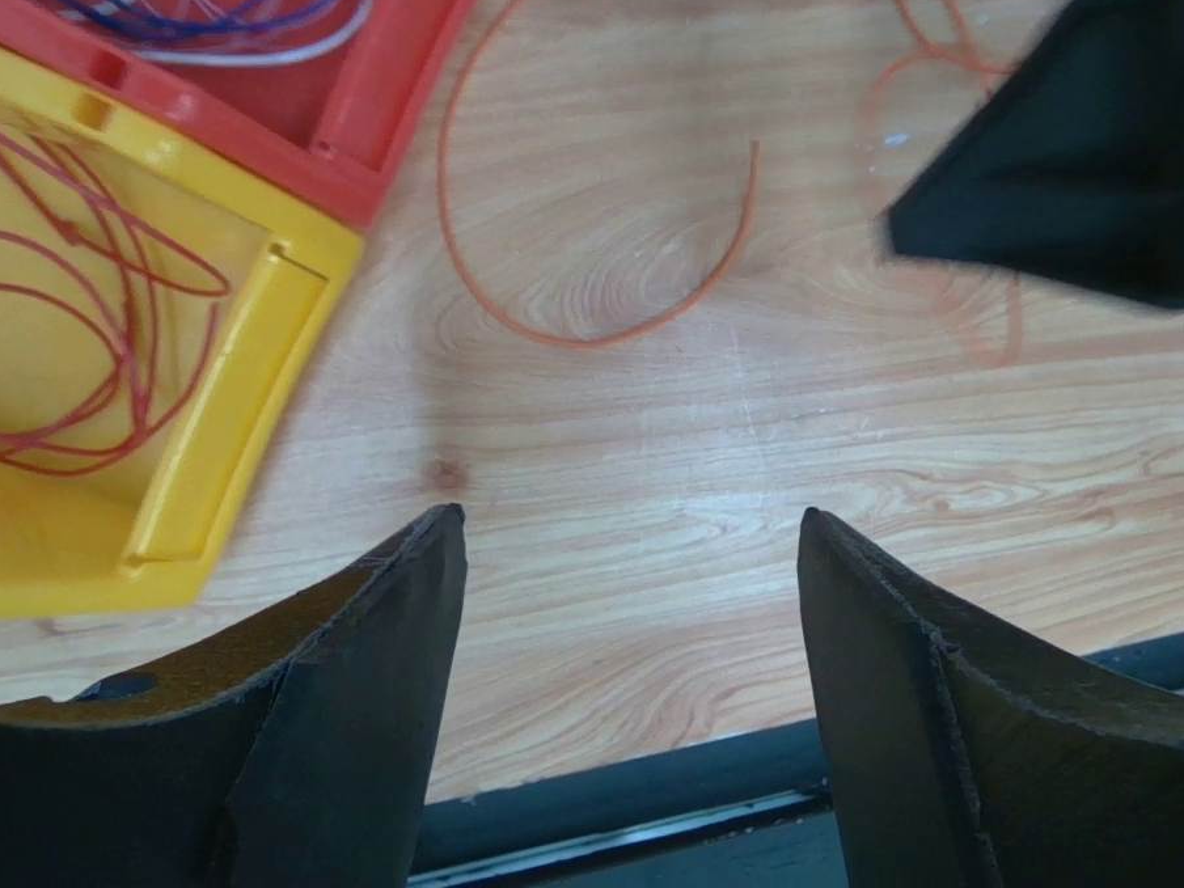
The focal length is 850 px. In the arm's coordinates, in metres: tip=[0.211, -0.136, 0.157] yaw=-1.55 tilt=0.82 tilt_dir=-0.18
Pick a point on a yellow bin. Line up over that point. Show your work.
Yellow bin: pixel (210, 447)
Going straight down, the gripper lands at: (546, 447)
Error right in the picture ≈ -0.097 m
Error up in the picture ≈ 0.006 m
Picture right, in the arm's axes = (cos(yaw), sin(yaw)) = (cos(-1.55), sin(-1.55)) = (0.021, -1.000)
Picture up, in the arm's axes = (-sin(yaw), cos(yaw)) = (1.000, 0.021)
Move = error right × picture right + error up × picture up = -0.097 × (0.021, -1.000) + 0.006 × (1.000, 0.021) = (0.004, 0.097) m
Goal = tip + move = (0.211, -0.136) + (0.004, 0.097) = (0.215, -0.039) m
Distance to move = √(0.004² + 0.097²) = 0.097 m
Lined up before moving (within 0.02 m)? 0.097 ≥ 0.02, so no
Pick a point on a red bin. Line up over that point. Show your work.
Red bin: pixel (376, 104)
Going straight down, the gripper lands at: (546, 447)
Error right in the picture ≈ -0.051 m
Error up in the picture ≈ 0.100 m
Picture right, in the arm's axes = (cos(yaw), sin(yaw)) = (cos(-1.55), sin(-1.55)) = (0.021, -1.000)
Picture up, in the arm's axes = (-sin(yaw), cos(yaw)) = (1.000, 0.021)
Move = error right × picture right + error up × picture up = -0.051 × (0.021, -1.000) + 0.100 × (1.000, 0.021) = (0.099, 0.053) m
Goal = tip + move = (0.211, -0.136) + (0.099, 0.053) = (0.310, -0.083) m
Distance to move = √(0.099² + 0.053²) = 0.112 m
Lined up before moving (within 0.02 m)? 0.112 ≥ 0.02, so no
